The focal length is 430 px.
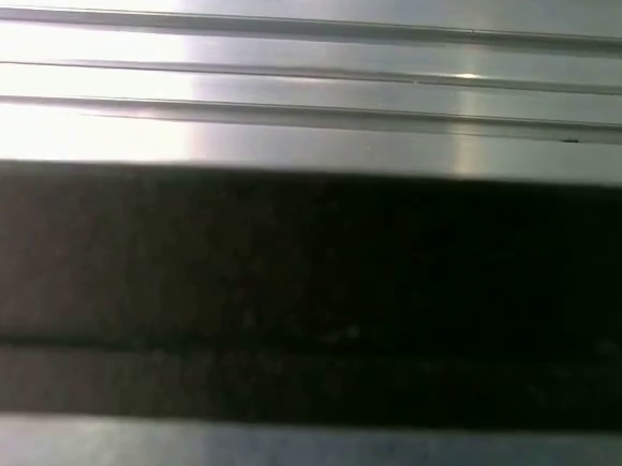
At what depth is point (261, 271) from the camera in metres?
0.191

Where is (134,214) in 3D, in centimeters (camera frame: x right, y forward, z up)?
(-8.0, 19.1, 0.8)

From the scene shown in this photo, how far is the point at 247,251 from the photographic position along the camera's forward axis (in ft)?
0.628

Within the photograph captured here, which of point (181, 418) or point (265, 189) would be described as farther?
point (265, 189)

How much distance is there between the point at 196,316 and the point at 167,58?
118 millimetres

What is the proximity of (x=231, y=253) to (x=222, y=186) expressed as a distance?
0.104 ft

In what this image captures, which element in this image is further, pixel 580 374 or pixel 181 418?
pixel 580 374

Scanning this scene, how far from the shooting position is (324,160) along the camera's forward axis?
192 mm

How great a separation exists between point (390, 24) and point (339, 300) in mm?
128

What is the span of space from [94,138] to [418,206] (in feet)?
0.500

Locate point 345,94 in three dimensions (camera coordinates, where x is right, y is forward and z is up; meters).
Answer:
(0.016, 0.195, 0.063)

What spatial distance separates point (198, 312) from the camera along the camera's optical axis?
0.613 ft

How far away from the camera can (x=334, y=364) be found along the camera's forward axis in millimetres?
189

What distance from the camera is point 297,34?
0.637 ft

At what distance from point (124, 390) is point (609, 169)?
0.233m

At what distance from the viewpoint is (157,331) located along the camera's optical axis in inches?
7.28

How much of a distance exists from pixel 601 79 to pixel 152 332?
9.21 inches

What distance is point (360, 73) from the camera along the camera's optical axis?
0.195 meters

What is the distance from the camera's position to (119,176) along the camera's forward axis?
0.641ft

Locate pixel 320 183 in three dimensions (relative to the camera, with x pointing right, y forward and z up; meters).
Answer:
(0.004, 0.201, 0.023)
